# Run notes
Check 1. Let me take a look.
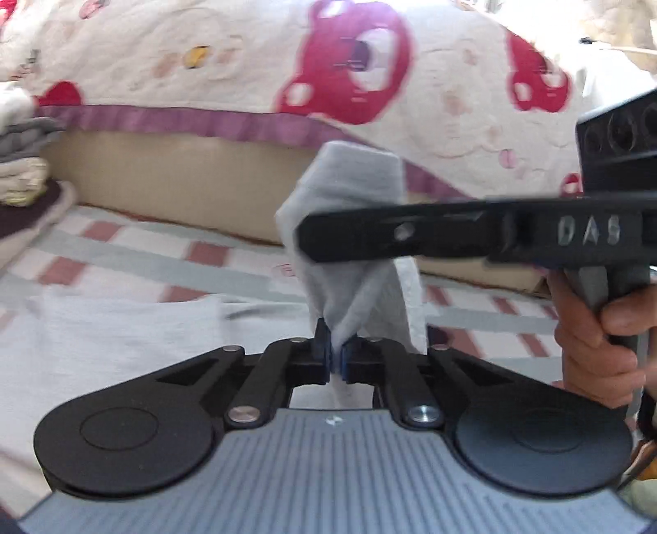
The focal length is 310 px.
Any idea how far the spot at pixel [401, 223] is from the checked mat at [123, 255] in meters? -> approx. 0.447 m
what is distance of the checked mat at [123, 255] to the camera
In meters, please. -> approx. 0.389 m
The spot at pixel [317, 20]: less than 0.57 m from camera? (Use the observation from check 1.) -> yes
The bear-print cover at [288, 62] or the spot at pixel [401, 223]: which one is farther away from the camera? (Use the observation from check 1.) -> the bear-print cover at [288, 62]
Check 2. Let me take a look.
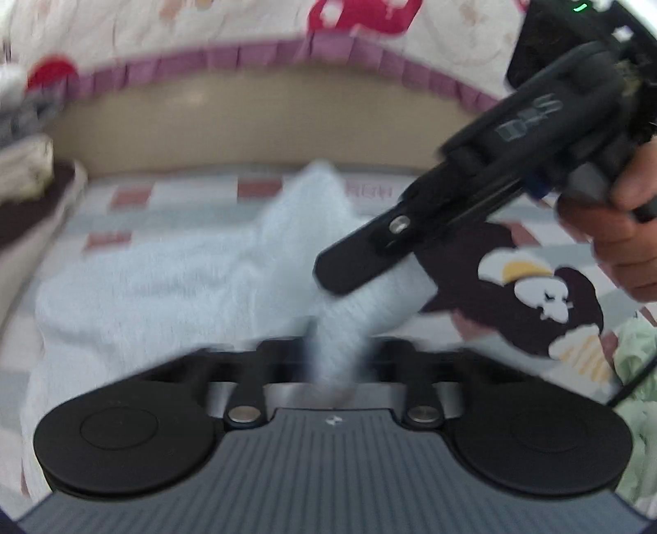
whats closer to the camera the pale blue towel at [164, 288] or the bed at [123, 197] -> the pale blue towel
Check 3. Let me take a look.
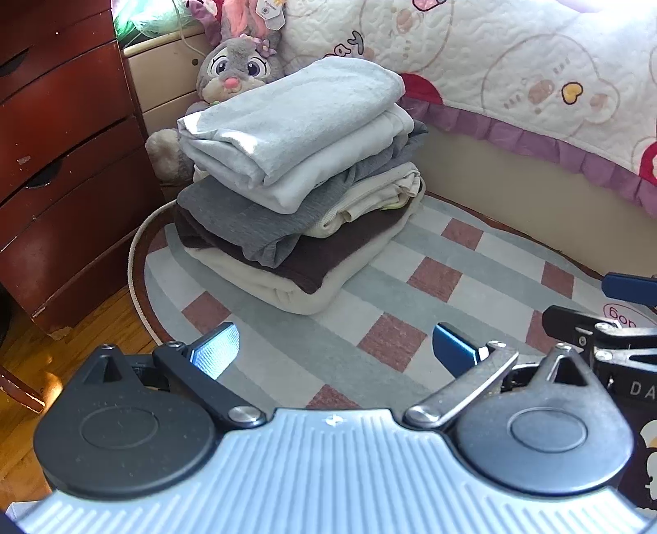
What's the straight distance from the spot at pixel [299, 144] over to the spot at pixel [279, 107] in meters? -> approx. 0.070 m
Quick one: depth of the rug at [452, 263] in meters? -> approx. 0.478 m
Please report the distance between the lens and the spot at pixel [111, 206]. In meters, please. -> approx. 0.404 m
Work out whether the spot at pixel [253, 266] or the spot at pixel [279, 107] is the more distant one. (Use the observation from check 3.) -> the spot at pixel [253, 266]
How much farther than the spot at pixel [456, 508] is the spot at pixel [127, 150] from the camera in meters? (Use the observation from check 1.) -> approx. 0.402 m
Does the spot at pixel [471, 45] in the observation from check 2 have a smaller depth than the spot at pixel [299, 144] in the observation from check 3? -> no
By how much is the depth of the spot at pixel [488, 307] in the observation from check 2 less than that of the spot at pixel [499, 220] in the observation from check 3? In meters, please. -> 0.231 m
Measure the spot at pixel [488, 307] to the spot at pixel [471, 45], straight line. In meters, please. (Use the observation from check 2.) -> approx. 0.440 m
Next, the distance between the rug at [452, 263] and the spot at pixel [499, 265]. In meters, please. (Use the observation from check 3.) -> approx. 0.089 m
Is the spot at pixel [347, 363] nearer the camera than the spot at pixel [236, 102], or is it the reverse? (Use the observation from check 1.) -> the spot at pixel [347, 363]
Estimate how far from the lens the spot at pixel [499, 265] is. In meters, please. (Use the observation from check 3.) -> approx. 0.472 m
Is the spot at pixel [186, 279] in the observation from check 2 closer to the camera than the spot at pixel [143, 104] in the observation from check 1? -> yes
